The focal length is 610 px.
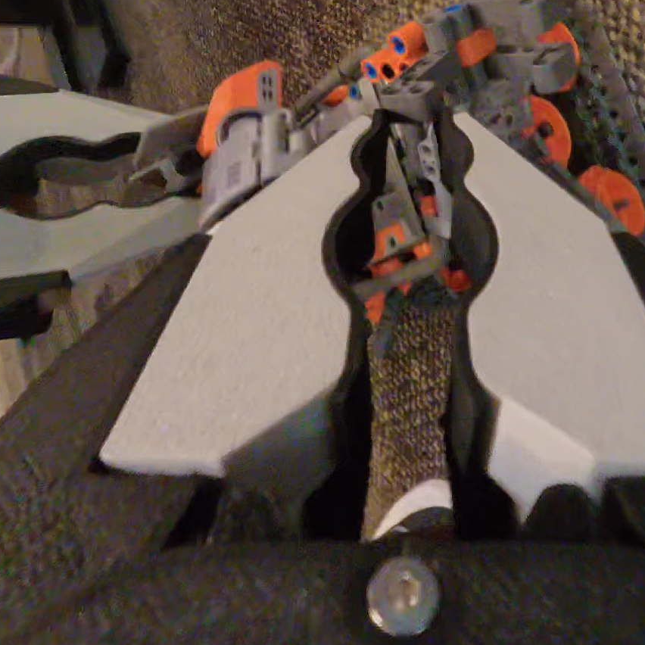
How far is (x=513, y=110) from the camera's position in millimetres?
197

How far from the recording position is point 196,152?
0.210 m

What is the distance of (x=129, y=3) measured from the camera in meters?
0.727

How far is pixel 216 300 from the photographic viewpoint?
0.087m

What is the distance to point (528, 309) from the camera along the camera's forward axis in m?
0.080

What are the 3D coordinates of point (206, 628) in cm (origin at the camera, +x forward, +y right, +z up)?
(5.6, -0.8, -2.2)

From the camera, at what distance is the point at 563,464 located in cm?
6.7

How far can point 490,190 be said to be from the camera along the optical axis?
3.87 inches

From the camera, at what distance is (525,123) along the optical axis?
0.667 feet

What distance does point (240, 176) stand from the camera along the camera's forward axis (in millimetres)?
185
